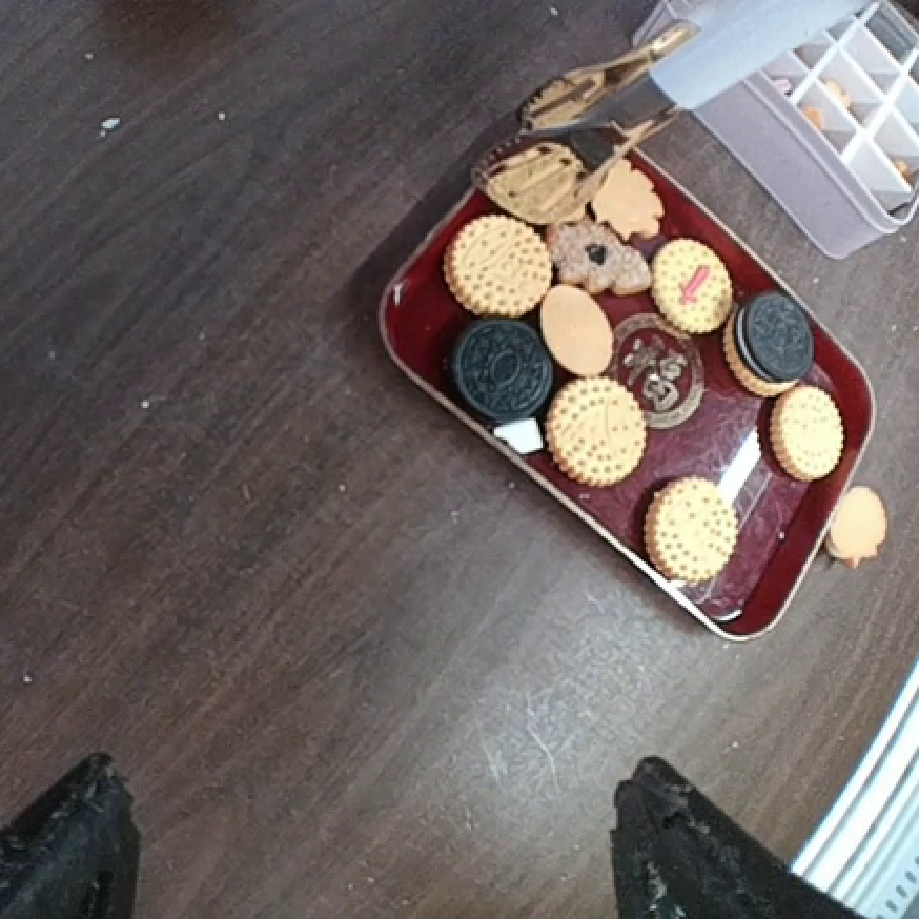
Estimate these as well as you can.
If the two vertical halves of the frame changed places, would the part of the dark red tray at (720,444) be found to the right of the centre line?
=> no
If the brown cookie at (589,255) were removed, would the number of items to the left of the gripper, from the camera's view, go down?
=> no
